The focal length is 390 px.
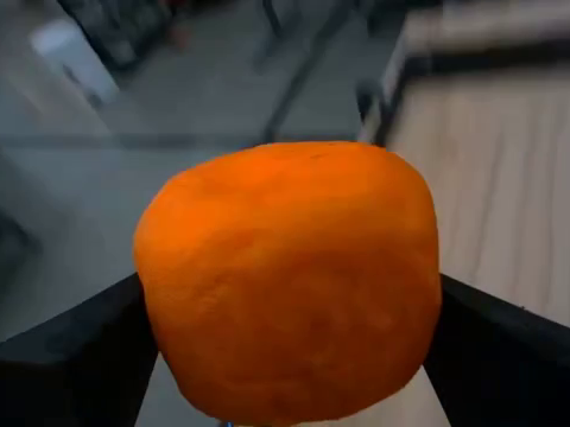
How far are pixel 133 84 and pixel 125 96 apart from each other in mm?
180

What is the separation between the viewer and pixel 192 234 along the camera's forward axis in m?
0.077

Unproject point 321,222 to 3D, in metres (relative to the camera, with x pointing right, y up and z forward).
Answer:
(0.007, -0.002, 0.077)

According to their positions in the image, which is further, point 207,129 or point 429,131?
point 207,129

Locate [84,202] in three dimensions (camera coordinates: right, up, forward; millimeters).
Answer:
(-1326, 75, 2445)

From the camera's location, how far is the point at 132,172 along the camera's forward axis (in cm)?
248.3

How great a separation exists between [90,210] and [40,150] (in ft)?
4.486

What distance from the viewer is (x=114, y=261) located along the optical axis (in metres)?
1.971

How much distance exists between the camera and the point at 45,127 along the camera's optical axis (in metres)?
3.448

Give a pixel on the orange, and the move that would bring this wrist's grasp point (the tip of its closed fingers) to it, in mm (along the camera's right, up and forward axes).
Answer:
(289, 279), offset (-1, 7, -34)

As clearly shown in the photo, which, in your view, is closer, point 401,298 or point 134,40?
point 401,298

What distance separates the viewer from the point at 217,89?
9.188 feet

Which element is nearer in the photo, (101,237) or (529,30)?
(529,30)

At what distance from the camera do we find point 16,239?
2445 mm

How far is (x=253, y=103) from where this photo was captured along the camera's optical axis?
98.55 inches

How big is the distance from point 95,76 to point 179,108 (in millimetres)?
1116

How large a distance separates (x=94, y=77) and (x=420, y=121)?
351.5cm

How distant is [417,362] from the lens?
0.282 ft
